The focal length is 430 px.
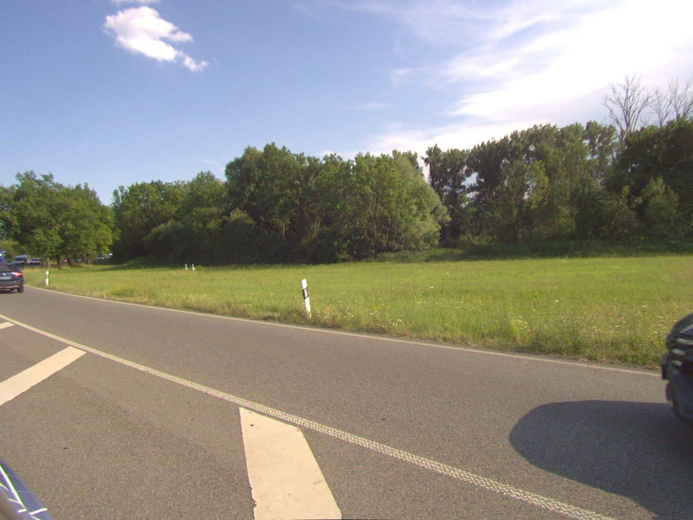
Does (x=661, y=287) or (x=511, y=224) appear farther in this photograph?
(x=511, y=224)

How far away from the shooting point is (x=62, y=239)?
7358cm

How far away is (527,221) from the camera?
1812 inches

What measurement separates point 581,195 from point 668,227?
24.3 feet

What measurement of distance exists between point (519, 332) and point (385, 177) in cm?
4445

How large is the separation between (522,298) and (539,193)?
3400 cm

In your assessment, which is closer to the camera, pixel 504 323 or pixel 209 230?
pixel 504 323

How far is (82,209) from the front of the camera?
71.7 metres

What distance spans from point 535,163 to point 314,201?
30168 millimetres

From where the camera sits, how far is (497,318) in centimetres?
912

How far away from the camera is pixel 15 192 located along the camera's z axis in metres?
71.8

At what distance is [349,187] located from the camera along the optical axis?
160ft

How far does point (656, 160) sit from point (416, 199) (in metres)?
25.0

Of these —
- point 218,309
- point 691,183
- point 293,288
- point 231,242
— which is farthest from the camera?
point 231,242

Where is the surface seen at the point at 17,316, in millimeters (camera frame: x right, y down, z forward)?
(-9750, 1621, 12811)

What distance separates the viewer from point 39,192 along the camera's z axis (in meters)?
70.5

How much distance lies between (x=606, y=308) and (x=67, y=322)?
1327cm

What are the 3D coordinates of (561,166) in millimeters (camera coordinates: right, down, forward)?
(25849, -10998, 52029)

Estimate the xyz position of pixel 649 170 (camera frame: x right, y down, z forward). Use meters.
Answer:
(29.83, -8.52, 42.56)

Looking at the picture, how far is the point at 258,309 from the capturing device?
1205cm

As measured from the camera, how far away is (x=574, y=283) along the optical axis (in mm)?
16544

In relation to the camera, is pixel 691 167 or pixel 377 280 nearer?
pixel 377 280

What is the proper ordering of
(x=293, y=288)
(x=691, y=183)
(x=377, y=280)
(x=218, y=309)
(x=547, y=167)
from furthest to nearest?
(x=547, y=167) > (x=691, y=183) > (x=377, y=280) > (x=293, y=288) > (x=218, y=309)
